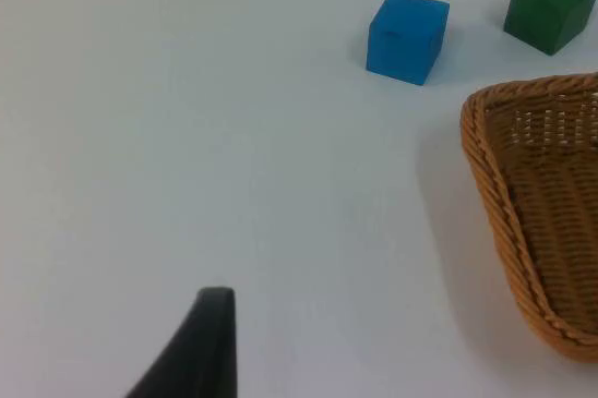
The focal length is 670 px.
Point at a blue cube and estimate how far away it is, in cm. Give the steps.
Position in the image: (407, 36)
Opposite edges: (369, 28), (441, 46)
Size in the image = sqrt((441 - 369)^2 + (46 - 28)^2) = 74 px
Physical size ≈ 6.2 cm
Depth = focal length * physical size / size in the image = 670 * 6.2 / 74 = 56.1 cm
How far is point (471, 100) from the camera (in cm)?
44.9
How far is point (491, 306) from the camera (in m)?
0.418
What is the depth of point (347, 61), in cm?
57.3
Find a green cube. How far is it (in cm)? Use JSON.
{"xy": [549, 7], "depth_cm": 53.0}
